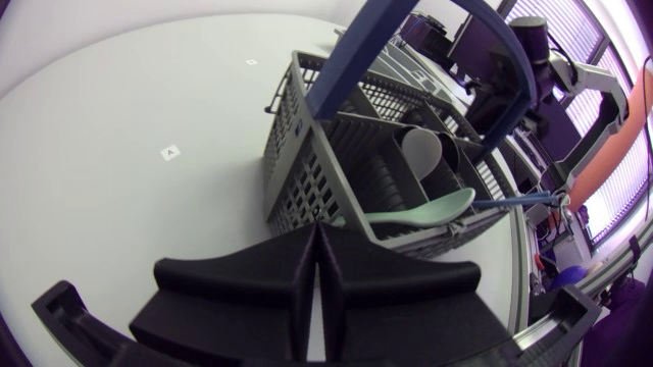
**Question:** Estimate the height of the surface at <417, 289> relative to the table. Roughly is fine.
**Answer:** 149 millimeters

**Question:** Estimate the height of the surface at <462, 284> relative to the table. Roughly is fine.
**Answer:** 153 millimeters

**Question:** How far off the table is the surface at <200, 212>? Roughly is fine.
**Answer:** 0 millimeters

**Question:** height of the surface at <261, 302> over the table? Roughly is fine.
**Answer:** 135 millimeters

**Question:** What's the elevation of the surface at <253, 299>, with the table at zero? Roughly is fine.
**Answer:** 135 millimeters

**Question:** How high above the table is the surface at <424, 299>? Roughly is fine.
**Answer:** 147 millimeters

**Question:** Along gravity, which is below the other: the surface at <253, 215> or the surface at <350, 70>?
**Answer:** the surface at <253, 215>

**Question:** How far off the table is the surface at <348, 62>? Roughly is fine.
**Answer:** 148 millimeters

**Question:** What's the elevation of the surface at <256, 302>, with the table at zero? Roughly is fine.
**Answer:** 135 millimeters

